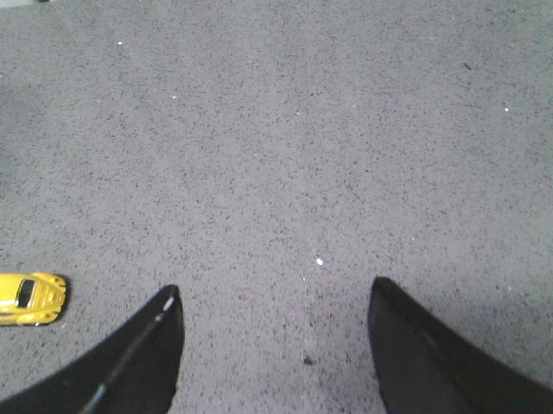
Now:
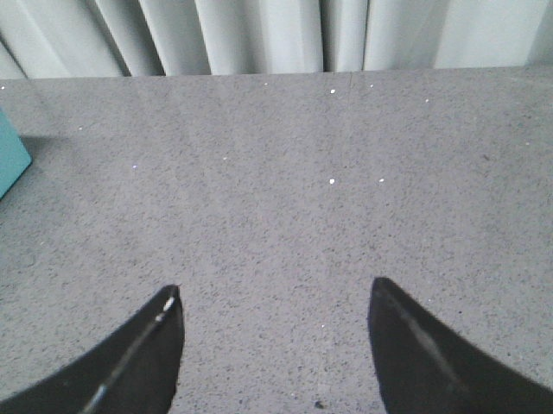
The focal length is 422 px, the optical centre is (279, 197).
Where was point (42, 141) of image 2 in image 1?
out of view
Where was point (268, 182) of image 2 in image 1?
[227, 121]
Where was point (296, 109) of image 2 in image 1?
[249, 26]
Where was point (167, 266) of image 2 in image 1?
[128, 231]
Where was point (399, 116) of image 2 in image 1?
[367, 23]
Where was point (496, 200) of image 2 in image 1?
[479, 117]
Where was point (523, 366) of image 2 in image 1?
[513, 300]
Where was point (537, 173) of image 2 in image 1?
[523, 80]
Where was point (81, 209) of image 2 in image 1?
[20, 175]
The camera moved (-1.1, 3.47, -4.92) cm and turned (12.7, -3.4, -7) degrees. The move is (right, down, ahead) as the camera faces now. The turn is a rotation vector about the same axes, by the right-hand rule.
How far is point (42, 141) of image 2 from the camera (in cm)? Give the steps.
Match in image 1: out of view, so can't triangulate
Estimated depth ≈ 64.8 cm
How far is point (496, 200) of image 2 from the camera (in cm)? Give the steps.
Match in image 1: (479, 117)
Lens distortion: small
Corrected for the turn = (479, 117) rotated by (-12.7, 3.4, 7) degrees = (511, 237)
Shift in y = 237 − 200 = 37 px
Pixels from centre = 237 − 197 = 40 px
Depth = (focal length × move down − pixels from centre × move ahead) / shift = (422 × 3.47 − 40 × (-4.92)) / 37 = (1464.34 − (-196.8)) / 37 = 1661.14 / 37 = 44.9 cm
